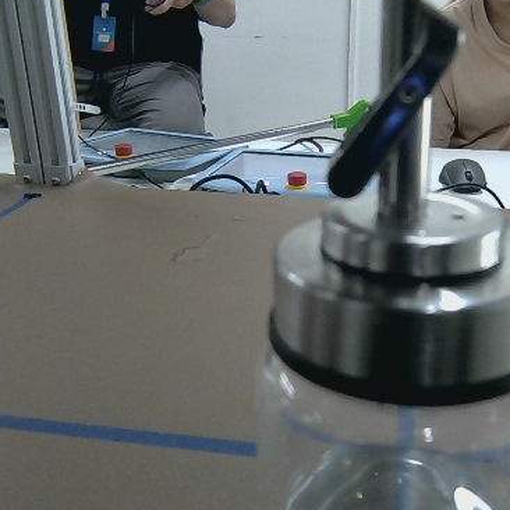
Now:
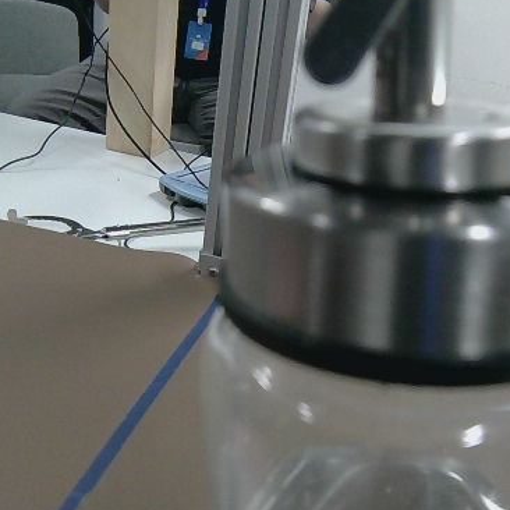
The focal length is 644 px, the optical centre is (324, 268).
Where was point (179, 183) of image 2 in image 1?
hidden
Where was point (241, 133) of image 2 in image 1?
[17, 45]
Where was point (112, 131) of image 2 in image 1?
hidden
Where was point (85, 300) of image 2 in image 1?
out of view
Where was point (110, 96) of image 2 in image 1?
hidden
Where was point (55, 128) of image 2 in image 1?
out of view
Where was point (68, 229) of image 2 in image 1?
out of view
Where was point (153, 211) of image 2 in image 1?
hidden
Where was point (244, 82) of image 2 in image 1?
[8, 0]
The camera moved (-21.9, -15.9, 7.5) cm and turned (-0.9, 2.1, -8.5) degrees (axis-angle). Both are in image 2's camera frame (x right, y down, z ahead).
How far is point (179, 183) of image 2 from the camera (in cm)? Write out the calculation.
Same point in image 1: hidden, so can't triangulate
Depth by eye ≈ 106.7 cm
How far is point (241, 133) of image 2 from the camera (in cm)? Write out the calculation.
Same point in image 1: (17, 45)
Lens distortion: small
Corrected for the turn = (17, 45) rotated by (0.9, -2.1, 8.5) degrees = (24, -16)
Parallax in x = 24 − 241 = -217 px
Pixels from centre = 24 − 324 = -300 px
Depth = (focal length × move right − pixels from centre × move ahead) / parallax = (644 × (-21.9) − (-300) × 7.5) / (-217) = (-14103.6 − (-2250)) / (-217) = -11853.6 / (-217) = 54.6 cm
